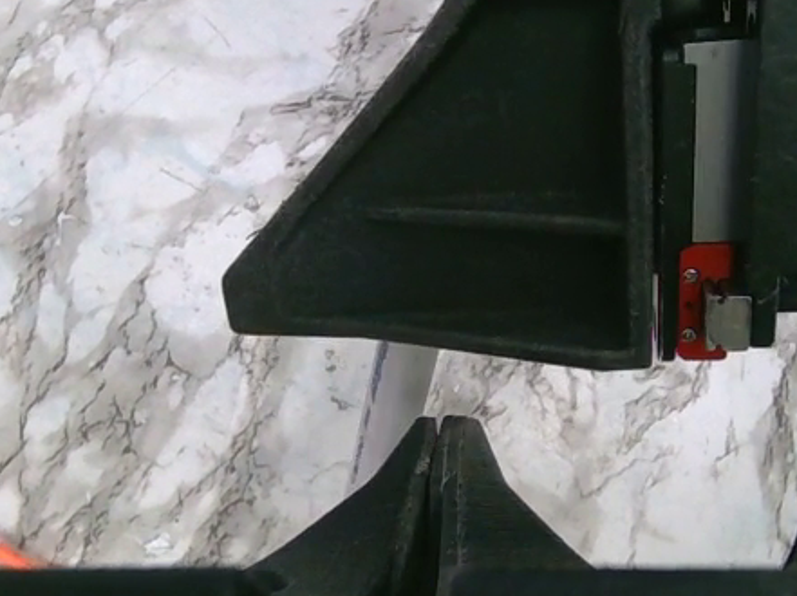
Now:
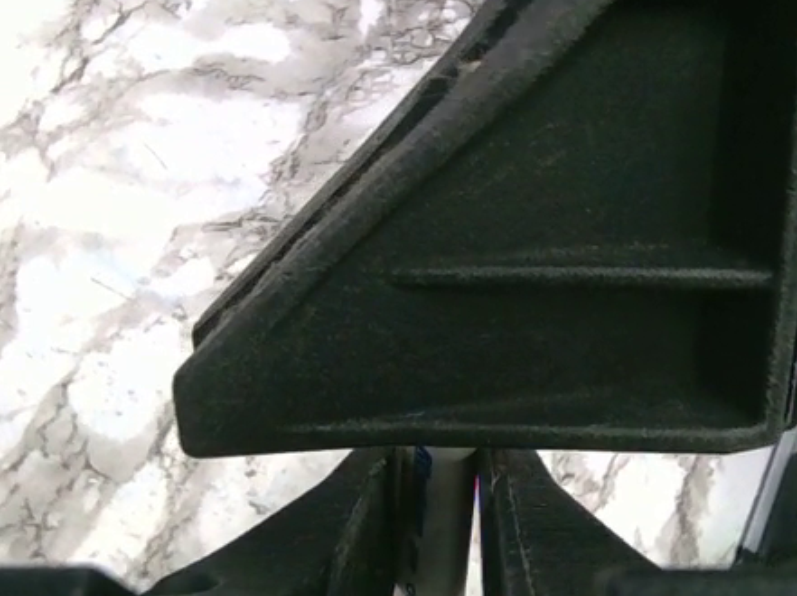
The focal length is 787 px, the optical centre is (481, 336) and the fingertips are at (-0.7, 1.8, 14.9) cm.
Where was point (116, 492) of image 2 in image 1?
[199, 388]
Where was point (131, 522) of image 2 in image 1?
[215, 419]
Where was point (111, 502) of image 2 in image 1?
[195, 399]
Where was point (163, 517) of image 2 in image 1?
[246, 413]
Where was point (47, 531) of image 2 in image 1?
[136, 428]
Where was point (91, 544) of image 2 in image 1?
[178, 440]
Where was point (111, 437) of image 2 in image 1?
[190, 334]
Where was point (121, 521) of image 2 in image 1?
[206, 417]
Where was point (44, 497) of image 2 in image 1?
[130, 394]
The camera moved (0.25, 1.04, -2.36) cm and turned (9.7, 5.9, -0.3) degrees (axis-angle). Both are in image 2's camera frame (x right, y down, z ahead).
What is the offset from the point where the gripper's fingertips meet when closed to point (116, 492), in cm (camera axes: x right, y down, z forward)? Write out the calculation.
Match in image 1: (199, 388)
Lens distortion: small
Without the rotation = (199, 388) rotated by (-9.7, -5.9, 0.3) degrees = (94, 528)
Disparity in y = 528 - 492 = 36 px
Pixels from centre = 528 - 336 = 192 px
Depth = (focal length * move down - pixels from centre * move ahead) / disparity = (787 * 1.04 - 192 * (-2.36)) / 36 = (818.48 - (-453.12)) / 36 = 1271.6 / 36 = 35.3 cm
Right of the camera = (x - centre x) * depth / focal length = (116 - 481) * 35.3 / 787 = -16.4 cm
Down from the camera = (y - centre y) * depth / focal length = (492 - 336) * 35.3 / 787 = 7.0 cm
Offset = (right, down, depth) - fingertips = (-16.4, 7.0, 35.3) - (-0.7, 1.8, 14.9) = (-15.7, 5.2, 20.4) cm
Between the fingers? no
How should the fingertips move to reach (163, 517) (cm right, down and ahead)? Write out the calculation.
Match in image 1: (246, 413)
Lens distortion: small
Without the rotation = (246, 413) rotated by (-9.7, -5.9, 0.3) degrees = (144, 555)
Disparity in y = 555 - 517 = 38 px
Pixels from centre = 555 - 336 = 219 px
Depth = (focal length * move down - pixels from centre * move ahead) / disparity = (787 * 1.04 - 219 * (-2.36)) / 38 = (818.48 - (-516.84)) / 38 = 1335.32 / 38 = 35.1 cm
Right of the camera ≈ -14.3 cm
Down from the camera ≈ 8.2 cm
Offset = (right, down, depth) - fingertips = (-14.3, 8.2, 35.1) - (-0.7, 1.8, 14.9) = (-13.6, 6.4, 20.2) cm
Between the fingers? no
